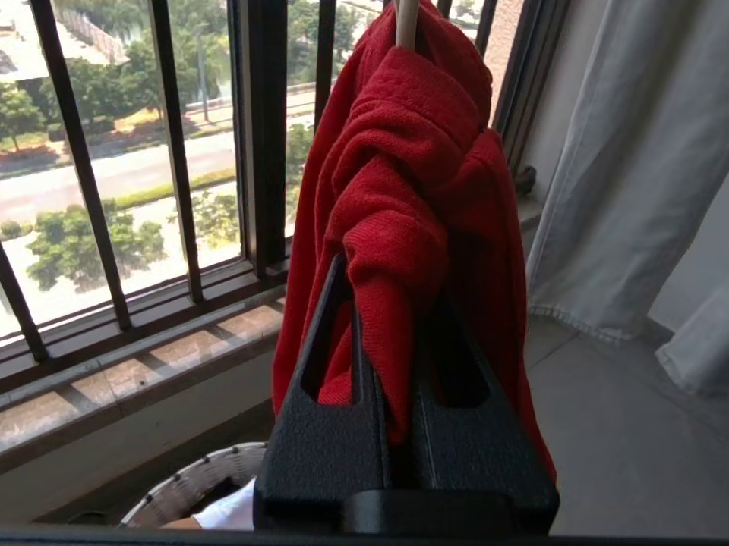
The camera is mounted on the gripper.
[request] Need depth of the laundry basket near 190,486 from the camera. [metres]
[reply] 0.613 metres
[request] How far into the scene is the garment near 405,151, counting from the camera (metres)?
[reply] 0.090 metres
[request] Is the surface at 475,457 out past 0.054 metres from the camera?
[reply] Yep
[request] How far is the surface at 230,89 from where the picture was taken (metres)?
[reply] 0.755 metres
